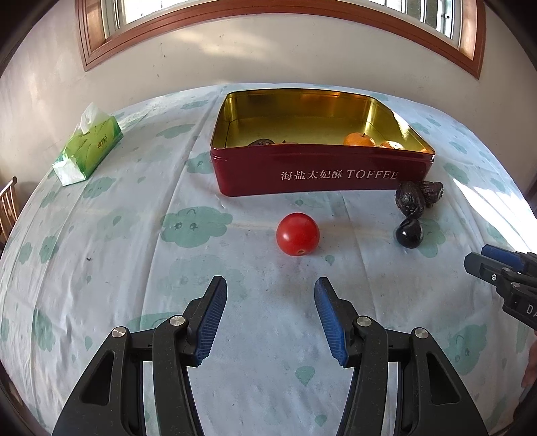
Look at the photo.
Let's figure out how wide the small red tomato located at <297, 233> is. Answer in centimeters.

The span of the small red tomato located at <297, 233> from edge to edge is 3.0cm.

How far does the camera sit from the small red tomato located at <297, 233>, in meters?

The small red tomato located at <297, 233> has a depth from the camera of 0.136m.

